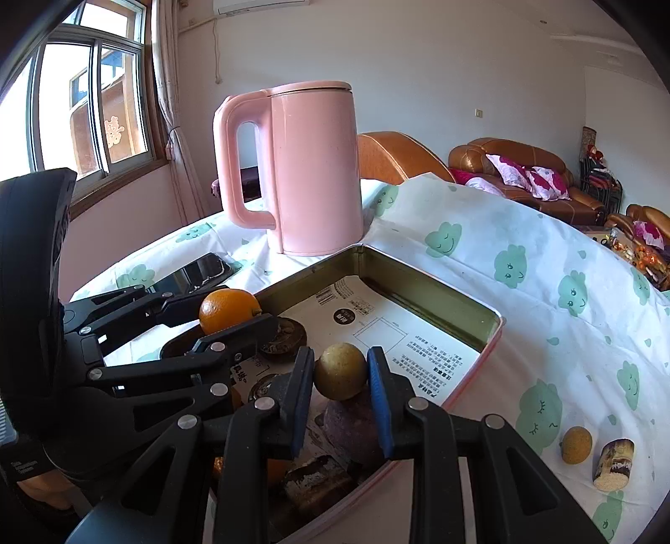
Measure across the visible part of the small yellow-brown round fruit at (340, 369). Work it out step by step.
Actual size ≈ 2.7 cm
Opposite edges: (340, 342), (340, 401)
Apparent size = 401 − 342 = 59 px
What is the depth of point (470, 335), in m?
0.181
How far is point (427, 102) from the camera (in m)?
1.863
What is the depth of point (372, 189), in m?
0.399
